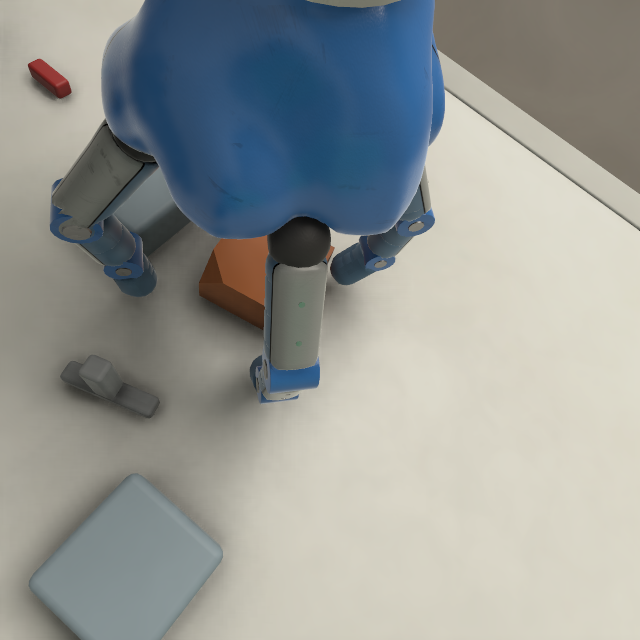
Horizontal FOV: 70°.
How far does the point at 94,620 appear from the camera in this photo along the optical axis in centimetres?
15.7

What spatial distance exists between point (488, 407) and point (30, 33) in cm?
36.8

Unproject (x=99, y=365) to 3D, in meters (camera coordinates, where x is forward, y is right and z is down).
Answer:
(0.182, -0.088, 0.018)

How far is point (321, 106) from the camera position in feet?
0.33

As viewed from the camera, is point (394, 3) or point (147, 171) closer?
point (394, 3)

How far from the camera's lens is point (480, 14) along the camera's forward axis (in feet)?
4.74

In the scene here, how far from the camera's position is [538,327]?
0.28 metres

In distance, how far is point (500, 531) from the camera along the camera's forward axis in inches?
8.98

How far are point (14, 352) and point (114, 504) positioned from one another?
94mm

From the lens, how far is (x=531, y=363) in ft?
0.90

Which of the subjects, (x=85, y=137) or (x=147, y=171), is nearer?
(x=147, y=171)

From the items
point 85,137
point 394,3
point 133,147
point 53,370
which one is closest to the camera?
point 394,3

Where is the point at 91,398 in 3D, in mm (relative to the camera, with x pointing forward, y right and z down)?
(212, -107, 37)

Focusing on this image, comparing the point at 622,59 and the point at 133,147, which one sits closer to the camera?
the point at 133,147

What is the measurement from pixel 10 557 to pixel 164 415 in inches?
3.08

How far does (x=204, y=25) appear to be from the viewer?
9.2 centimetres

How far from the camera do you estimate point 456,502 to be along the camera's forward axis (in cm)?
22.9

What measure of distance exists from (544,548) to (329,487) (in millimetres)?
115

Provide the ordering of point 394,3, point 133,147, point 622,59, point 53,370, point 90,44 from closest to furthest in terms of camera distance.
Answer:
point 394,3
point 133,147
point 53,370
point 90,44
point 622,59

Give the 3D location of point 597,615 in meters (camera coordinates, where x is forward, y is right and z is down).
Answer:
(0.222, 0.136, 0.144)

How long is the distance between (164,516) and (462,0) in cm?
175.9

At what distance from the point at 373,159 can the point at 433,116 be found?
1.67 inches

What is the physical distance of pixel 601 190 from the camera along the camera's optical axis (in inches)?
13.73
